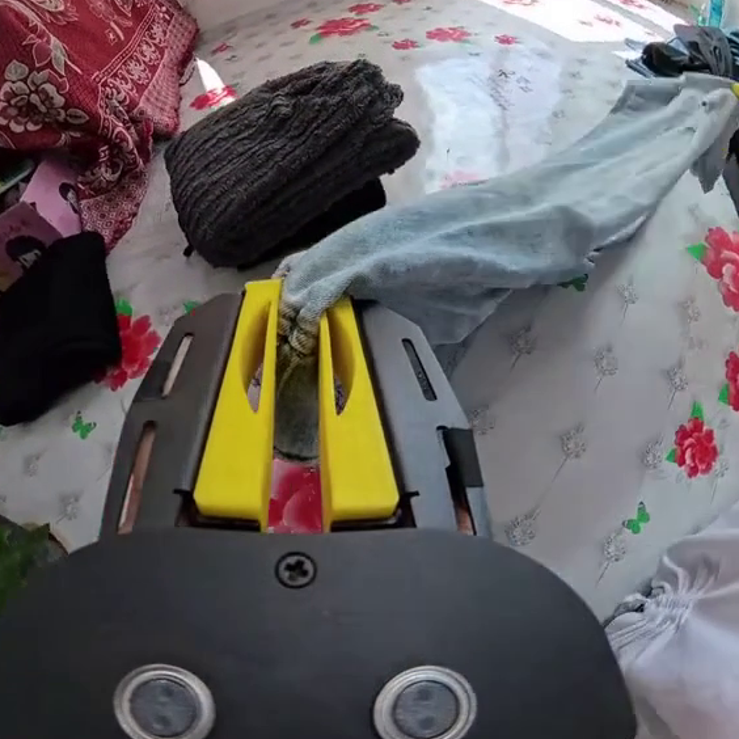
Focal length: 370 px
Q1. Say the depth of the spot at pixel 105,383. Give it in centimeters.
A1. approx. 49.7 centimeters

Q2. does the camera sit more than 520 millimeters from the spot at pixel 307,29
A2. yes

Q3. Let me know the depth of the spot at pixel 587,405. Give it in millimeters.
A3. approx. 441 millimeters

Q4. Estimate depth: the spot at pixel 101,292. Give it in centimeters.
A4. approx. 50.7 centimeters

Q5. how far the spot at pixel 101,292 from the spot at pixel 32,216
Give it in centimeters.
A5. approx. 21.0 centimeters

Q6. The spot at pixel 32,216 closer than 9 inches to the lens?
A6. no

